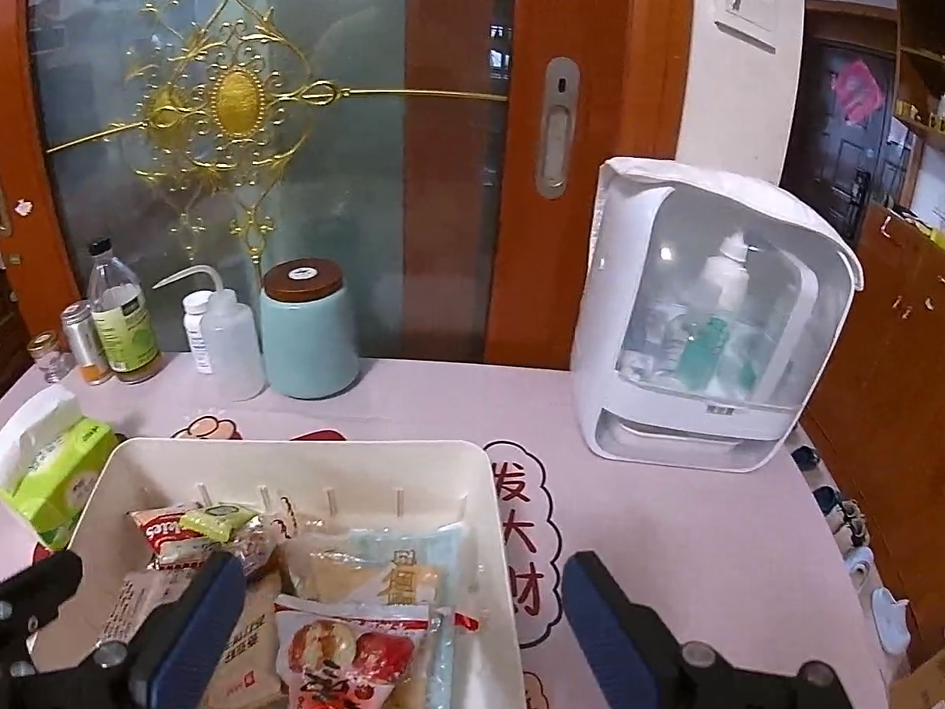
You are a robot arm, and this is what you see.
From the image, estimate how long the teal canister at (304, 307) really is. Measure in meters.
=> 0.155
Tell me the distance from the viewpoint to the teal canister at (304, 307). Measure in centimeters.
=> 45.6
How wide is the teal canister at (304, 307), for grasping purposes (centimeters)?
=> 10.0
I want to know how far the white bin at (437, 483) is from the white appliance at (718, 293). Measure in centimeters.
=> 30.6
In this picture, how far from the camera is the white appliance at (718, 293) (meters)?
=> 0.346
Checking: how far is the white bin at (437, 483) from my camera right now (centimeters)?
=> 38.7
